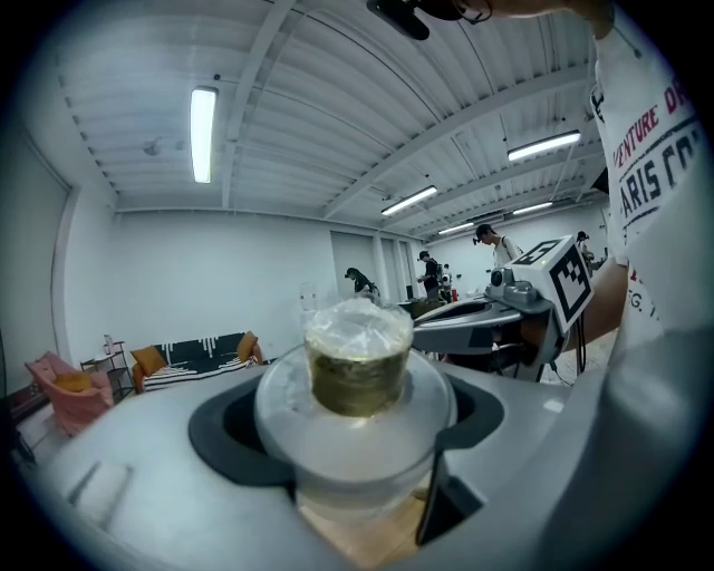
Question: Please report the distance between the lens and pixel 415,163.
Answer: 2.25m

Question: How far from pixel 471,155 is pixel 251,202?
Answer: 3.79m

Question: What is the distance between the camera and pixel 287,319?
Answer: 2.95m

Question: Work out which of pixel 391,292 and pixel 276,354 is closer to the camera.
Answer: pixel 276,354

